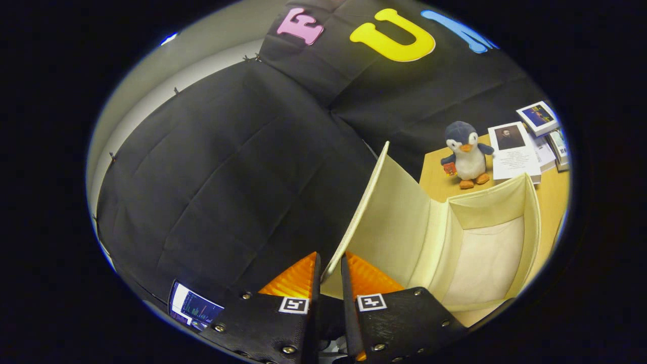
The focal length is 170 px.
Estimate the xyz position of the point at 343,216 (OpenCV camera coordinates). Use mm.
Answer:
(76, 166, 839)

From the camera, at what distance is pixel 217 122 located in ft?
1.73

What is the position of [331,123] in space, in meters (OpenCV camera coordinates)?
(0.018, -0.403, 0.829)

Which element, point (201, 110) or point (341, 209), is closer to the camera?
point (201, 110)

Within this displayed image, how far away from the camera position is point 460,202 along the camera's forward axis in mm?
251

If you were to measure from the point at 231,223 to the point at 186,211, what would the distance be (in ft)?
0.63

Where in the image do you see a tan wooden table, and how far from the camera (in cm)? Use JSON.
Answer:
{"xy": [434, 182], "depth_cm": 57.6}

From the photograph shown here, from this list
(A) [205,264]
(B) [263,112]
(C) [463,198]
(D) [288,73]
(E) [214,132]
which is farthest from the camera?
(D) [288,73]

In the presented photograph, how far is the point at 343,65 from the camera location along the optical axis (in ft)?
1.95

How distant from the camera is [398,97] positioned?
0.62 meters

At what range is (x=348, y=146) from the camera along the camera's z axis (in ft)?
2.92

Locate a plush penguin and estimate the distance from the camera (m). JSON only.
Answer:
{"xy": [467, 153], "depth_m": 0.336}

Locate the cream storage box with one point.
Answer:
(525,232)

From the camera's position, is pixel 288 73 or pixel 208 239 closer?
pixel 208 239

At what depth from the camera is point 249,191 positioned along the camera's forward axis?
59.0cm

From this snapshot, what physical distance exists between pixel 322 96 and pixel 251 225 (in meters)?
0.84

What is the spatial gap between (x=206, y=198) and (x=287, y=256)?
42.1cm

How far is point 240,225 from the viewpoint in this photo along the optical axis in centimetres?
55.3

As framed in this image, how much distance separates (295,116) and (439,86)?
695 mm

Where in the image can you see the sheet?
(513, 151)

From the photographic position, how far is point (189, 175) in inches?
17.97
